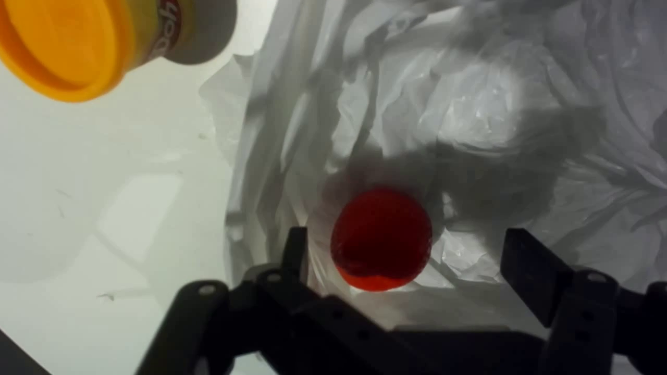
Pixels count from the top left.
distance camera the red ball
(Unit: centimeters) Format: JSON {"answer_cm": 14.9}
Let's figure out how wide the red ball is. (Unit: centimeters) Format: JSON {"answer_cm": 4.0}
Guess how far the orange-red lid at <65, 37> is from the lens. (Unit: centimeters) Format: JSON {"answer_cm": 12.0}
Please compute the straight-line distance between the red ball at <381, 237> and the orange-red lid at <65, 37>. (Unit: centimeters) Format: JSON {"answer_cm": 12.6}
